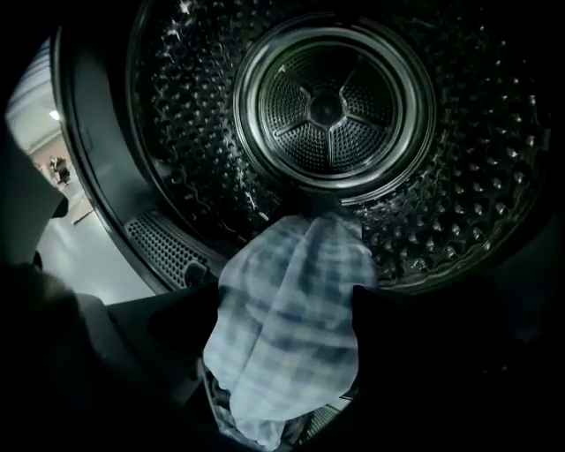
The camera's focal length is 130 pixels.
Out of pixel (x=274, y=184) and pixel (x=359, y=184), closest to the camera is pixel (x=359, y=184).
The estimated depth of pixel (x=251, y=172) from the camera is 44.9 cm.
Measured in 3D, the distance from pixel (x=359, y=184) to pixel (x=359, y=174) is 3.0 cm.
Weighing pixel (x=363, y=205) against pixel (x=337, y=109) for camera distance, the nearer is pixel (x=337, y=109).
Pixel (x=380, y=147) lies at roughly 29.3 cm from the camera.
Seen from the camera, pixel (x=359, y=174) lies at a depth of 35.8 cm.
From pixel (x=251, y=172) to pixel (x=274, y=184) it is 9.6 cm.
